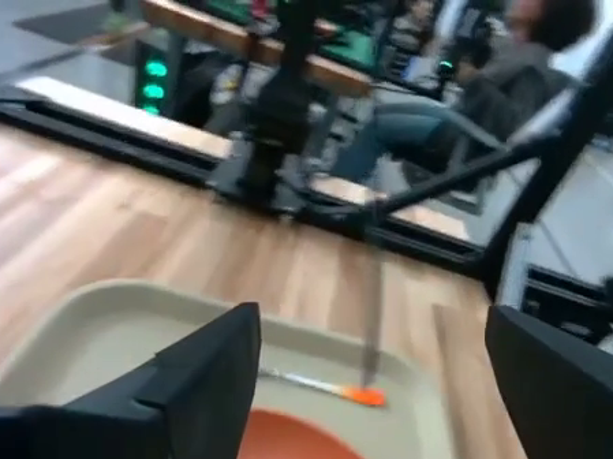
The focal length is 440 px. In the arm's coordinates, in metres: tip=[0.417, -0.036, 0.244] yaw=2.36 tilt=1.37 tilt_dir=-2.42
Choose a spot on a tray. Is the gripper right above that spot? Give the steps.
Tray: pixel (122, 318)
Going straight down, the gripper lands: below the image
Gap right in the image ≈ -0.141 m
Gap up in the image ≈ 0.220 m
Image right, in the arm's axes = (cos(yaw), sin(yaw)) = (cos(2.36), sin(2.36)) = (-0.710, 0.704)
Image up, in the arm's axes = (-sin(yaw), cos(yaw)) = (-0.704, -0.710)
Move = gap right · image right + gap up · image up = -0.141 · (-0.710, 0.704) + 0.220 · (-0.704, -0.710) = (-0.055, -0.255) m
Target = tip + move = (0.417, -0.036) + (-0.055, -0.255) = (0.362, -0.291) m
Distance to move = √((-0.055)² + (-0.255)²) = 0.261 m
Lined up (within 0.02 m)? 0.261 ≥ 0.02, so no
